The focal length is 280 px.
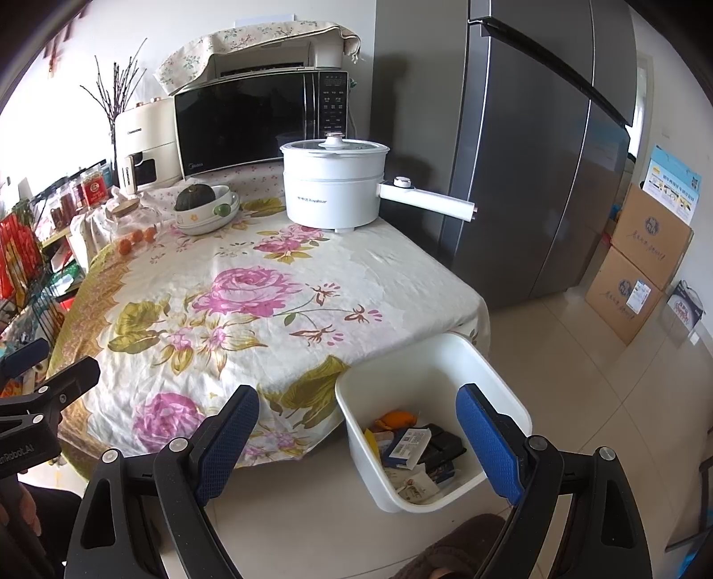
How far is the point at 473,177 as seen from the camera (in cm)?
46.9

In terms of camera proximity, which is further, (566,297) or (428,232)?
(566,297)

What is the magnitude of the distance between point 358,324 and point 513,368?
56.2 cm

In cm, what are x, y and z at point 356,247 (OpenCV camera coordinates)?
(-0.4, -12.6, 51.7)

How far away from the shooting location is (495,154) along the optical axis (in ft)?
1.447

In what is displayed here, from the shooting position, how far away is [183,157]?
0.512 metres

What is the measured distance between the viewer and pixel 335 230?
566 mm

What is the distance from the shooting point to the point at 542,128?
1.369 ft

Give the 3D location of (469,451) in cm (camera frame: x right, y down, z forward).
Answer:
(20.9, 26.2, 44.3)

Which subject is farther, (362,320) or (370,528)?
(370,528)

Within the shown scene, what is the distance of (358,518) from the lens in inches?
16.48

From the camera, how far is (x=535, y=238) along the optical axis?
65.2 centimetres

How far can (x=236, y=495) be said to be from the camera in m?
0.429

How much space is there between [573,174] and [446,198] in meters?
0.481

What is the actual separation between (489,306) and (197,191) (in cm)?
86.2

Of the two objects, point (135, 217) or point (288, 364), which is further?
point (135, 217)

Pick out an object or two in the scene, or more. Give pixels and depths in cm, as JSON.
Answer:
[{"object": "white pot", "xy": [332, 187], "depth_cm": 48.4}, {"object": "flowered worktop", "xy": [250, 285], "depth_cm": 41.6}, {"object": "white bin", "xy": [503, 405], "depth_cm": 34.6}]

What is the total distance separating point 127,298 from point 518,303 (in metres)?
1.084
